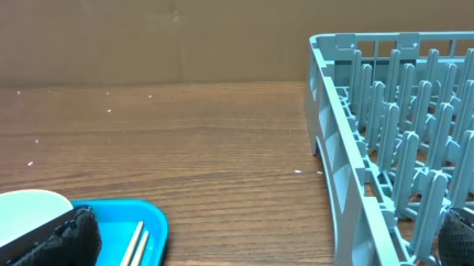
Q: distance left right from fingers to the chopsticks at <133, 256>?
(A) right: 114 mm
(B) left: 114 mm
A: B
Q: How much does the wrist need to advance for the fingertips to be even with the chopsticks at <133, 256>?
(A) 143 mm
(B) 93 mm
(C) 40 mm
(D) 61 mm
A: A
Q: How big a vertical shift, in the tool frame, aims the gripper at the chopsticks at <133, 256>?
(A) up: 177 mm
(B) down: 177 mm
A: B
